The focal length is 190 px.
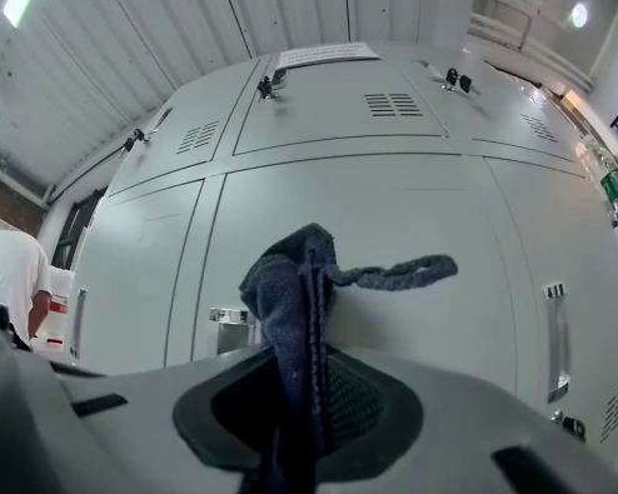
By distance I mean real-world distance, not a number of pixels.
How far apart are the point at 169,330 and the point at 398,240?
215mm

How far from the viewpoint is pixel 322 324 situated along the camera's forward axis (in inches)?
3.40

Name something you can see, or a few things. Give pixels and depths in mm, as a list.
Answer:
- dark cloth (289, 309): 87 mm

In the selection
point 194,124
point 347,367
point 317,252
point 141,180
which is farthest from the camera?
point 194,124

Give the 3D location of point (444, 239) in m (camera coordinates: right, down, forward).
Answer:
(0.110, -0.006, 0.135)

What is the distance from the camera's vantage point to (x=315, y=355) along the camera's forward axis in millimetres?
81

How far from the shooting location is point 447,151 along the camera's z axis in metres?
0.167

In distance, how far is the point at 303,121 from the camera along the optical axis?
8.49 inches

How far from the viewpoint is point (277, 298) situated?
0.297ft

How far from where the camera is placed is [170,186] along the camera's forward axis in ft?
0.700

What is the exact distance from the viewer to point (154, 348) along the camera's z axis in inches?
5.32

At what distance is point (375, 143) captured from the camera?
18.4cm

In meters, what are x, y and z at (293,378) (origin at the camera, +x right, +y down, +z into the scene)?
(-0.007, 0.061, 0.077)

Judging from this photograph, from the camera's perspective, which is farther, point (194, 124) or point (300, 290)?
point (194, 124)

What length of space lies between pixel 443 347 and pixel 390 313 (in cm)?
4.6

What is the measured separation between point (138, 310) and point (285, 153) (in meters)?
0.237

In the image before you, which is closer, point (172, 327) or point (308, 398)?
point (308, 398)

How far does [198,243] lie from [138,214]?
0.472 feet
